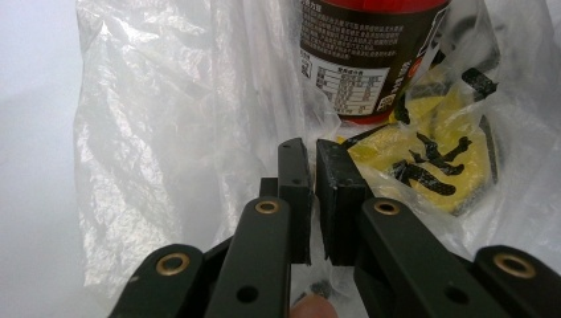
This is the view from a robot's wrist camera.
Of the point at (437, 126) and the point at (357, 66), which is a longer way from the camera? the point at (437, 126)
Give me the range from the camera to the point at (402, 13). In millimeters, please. around 83 mm
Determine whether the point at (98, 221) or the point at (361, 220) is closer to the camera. the point at (361, 220)
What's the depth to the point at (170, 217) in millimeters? around 108 mm
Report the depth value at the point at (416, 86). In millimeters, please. around 133 mm
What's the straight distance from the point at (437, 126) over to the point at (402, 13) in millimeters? around 56 mm
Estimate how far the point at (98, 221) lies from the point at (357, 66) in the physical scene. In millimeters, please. around 107 mm
